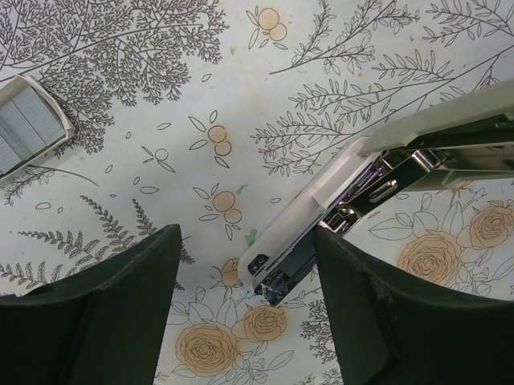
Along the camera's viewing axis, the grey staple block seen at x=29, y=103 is 15 centimeters out.
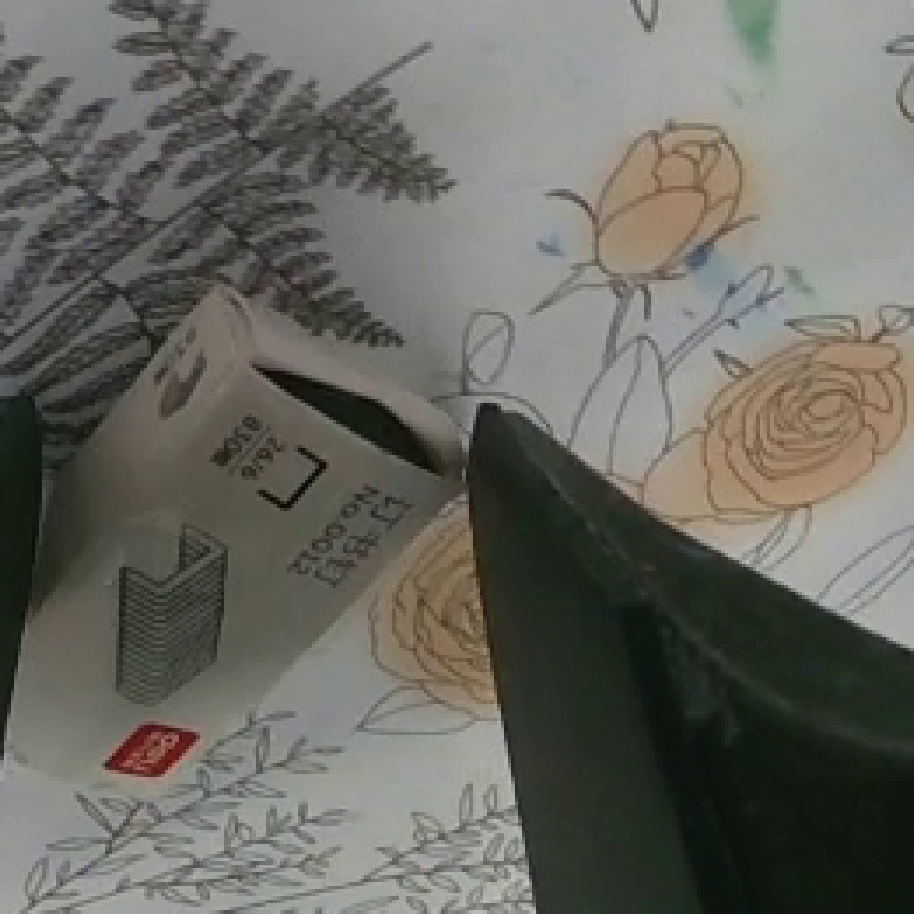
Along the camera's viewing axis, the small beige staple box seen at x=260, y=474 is 14 centimeters out.
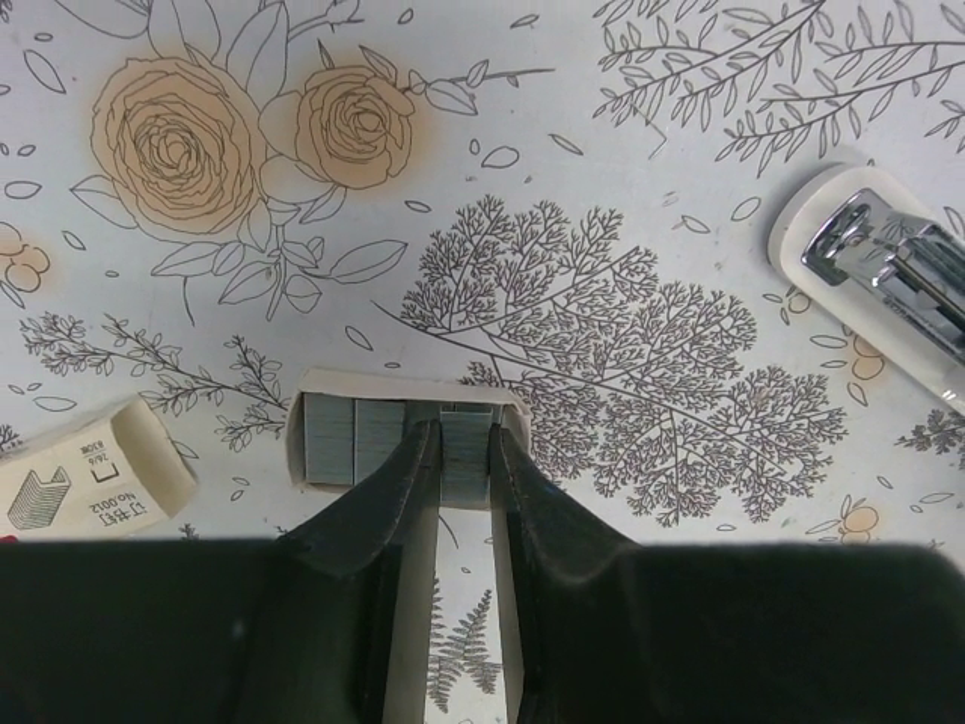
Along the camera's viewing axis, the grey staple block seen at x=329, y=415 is 16 centimeters out.
